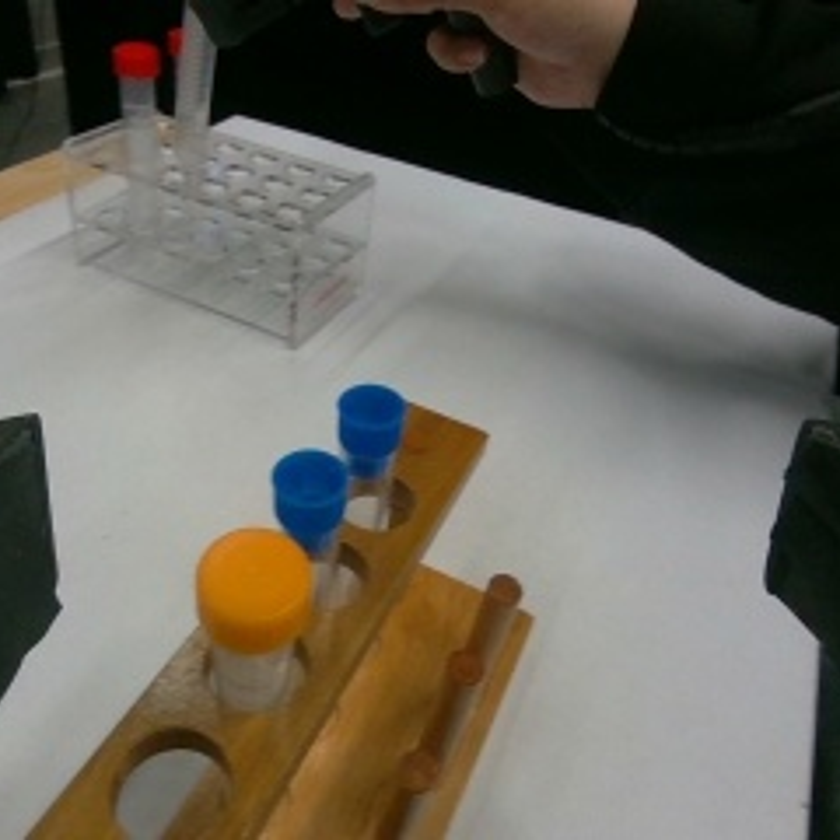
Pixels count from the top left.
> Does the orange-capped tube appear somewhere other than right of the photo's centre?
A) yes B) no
A
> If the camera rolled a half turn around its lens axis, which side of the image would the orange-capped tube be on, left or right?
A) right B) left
A
